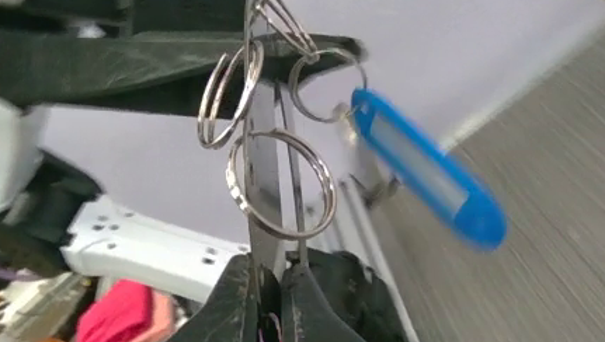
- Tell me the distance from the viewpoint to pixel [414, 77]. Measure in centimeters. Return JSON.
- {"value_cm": 78.2}
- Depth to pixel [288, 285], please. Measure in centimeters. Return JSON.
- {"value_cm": 12.1}
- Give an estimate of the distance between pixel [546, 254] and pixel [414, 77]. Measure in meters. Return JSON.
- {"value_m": 0.320}
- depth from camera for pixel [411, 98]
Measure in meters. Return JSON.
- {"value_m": 0.797}
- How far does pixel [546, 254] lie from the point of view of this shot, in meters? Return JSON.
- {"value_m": 0.536}
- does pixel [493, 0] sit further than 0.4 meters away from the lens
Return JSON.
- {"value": true}
